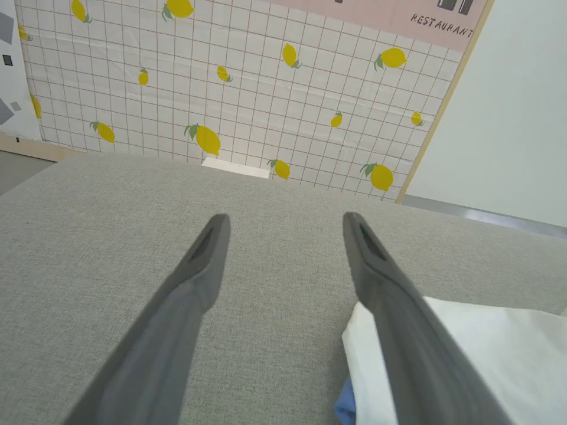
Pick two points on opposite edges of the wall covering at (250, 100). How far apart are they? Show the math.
True size ≈ 127.4 cm
Edge pixels: (38, 100), (442, 100)
Size in pixels = 442 − 38 = 404 px
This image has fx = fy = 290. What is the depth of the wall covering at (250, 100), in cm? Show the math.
Distance from the camera = focal length × true size / size in pixels = 290 × 127.4 / 404 = 91.5 cm
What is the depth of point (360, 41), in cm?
77.1
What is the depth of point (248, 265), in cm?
28.4
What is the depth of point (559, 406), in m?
0.177
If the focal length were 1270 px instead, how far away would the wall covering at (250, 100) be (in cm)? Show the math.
Distance from the camera = focal length × true size / size in pixels = 1270 × 127.4 / 404 = 400.5 cm
